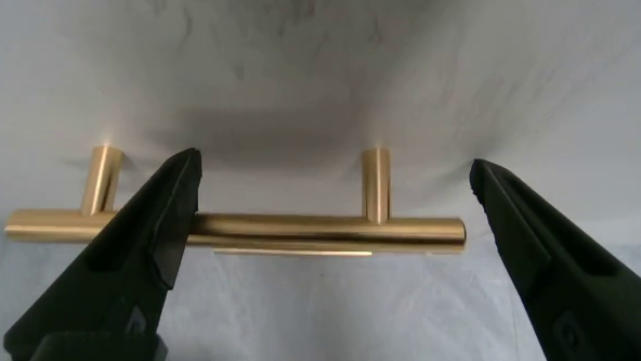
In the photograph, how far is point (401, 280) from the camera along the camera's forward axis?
0.49 meters

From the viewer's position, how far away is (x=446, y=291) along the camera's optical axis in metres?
0.48

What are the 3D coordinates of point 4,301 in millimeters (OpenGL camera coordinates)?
(-442, -170, -488)

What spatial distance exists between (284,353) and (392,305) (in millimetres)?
155

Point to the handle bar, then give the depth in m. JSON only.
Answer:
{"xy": [292, 227], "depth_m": 0.119}

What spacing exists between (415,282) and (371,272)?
59mm

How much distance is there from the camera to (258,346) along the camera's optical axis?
46.4 cm

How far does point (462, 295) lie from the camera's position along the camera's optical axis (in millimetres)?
480

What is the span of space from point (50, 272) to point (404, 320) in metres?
0.50

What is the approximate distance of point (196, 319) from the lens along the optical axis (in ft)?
1.56

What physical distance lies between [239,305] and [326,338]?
4.86 inches

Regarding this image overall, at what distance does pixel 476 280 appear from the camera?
48.7 cm

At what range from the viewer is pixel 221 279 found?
0.49 metres

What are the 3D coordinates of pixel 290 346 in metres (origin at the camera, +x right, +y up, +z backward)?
(-0.039, -0.216, -0.463)

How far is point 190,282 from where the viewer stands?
488 millimetres
